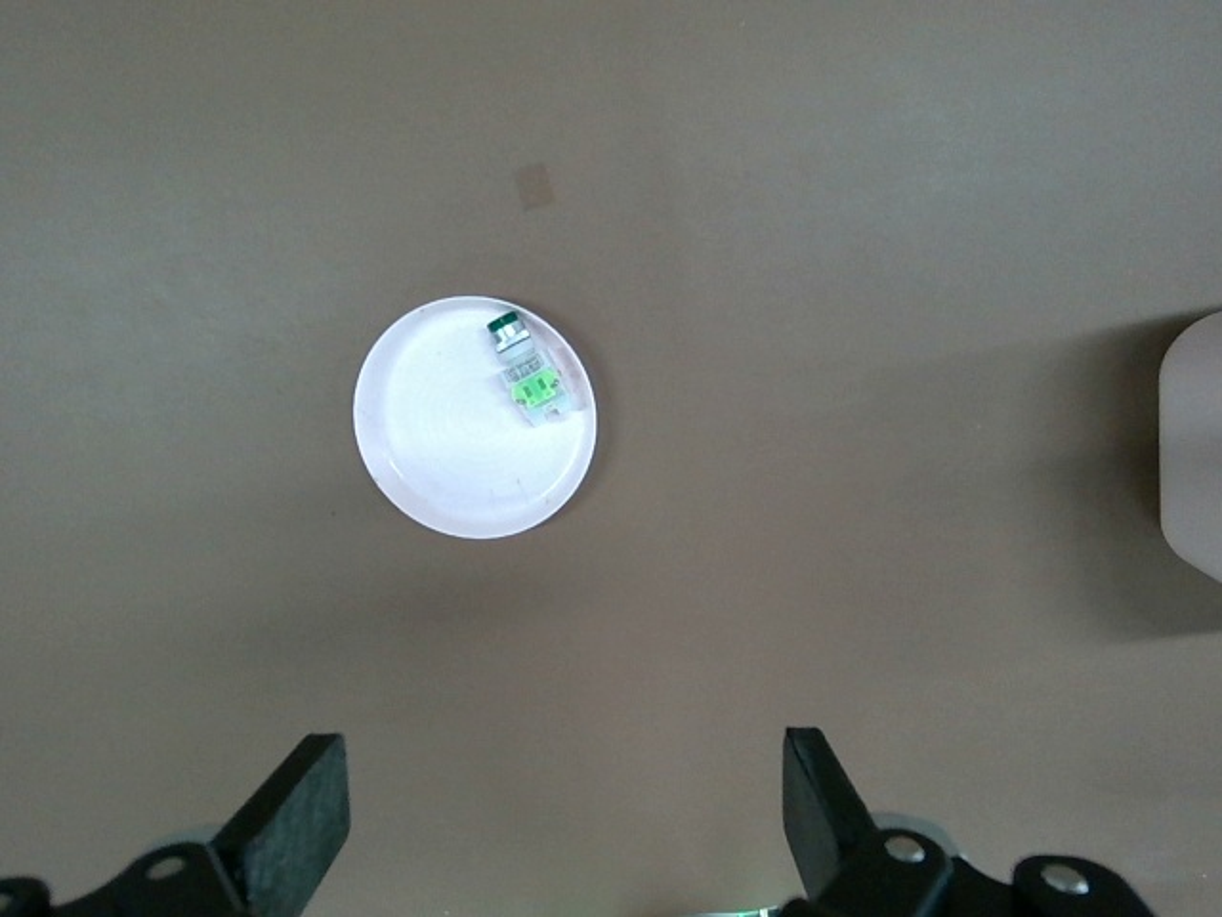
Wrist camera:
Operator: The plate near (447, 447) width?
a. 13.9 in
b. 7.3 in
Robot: b
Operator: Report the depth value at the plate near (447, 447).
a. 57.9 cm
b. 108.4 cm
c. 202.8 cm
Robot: a
